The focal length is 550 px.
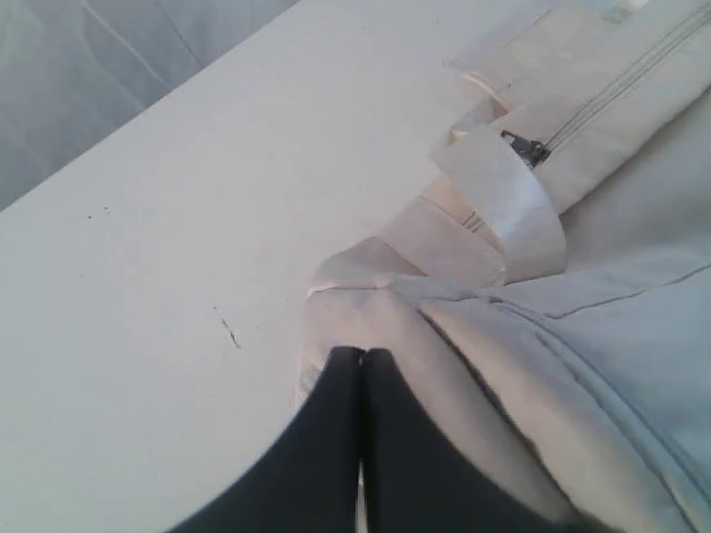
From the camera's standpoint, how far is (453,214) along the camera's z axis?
0.317m

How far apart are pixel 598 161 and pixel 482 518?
277mm

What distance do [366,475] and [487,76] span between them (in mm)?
388

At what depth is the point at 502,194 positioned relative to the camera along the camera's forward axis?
273 mm

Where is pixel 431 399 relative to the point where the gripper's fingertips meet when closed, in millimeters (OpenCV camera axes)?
(22, 16, 48)

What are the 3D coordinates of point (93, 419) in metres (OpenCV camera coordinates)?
(-0.195, 0.133, 0.414)

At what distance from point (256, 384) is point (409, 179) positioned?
7.50 inches

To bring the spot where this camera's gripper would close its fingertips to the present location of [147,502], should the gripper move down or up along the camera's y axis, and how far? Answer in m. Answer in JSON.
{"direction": "down", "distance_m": 0.144}

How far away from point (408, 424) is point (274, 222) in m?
0.374

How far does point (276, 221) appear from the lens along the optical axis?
44.9cm

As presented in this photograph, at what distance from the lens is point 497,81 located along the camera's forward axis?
41.8 cm

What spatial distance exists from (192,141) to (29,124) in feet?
0.607

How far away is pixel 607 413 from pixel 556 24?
360 mm

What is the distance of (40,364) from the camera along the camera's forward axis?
0.449 metres

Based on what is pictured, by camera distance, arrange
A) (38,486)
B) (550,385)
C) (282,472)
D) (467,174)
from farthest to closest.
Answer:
(38,486)
(467,174)
(550,385)
(282,472)

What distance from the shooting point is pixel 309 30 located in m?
0.542

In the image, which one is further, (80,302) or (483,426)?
(80,302)

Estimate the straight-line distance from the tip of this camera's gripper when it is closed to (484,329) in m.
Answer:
0.070

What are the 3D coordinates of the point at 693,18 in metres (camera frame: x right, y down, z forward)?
(0.201, -0.132, 0.326)

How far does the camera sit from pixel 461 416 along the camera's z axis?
16.3 centimetres

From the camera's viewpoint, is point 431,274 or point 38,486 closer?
point 431,274

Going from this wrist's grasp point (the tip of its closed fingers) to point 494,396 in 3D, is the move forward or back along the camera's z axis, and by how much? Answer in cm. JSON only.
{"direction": "forward", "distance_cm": 4.7}

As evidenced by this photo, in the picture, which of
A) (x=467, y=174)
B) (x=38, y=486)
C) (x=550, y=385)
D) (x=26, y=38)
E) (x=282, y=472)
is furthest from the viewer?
(x=26, y=38)

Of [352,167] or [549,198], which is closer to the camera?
[549,198]

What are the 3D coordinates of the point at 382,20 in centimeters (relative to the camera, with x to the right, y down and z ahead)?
(2.7, -20.7, 51.4)

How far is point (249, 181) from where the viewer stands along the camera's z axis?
0.477 meters

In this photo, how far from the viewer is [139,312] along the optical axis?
0.446 metres
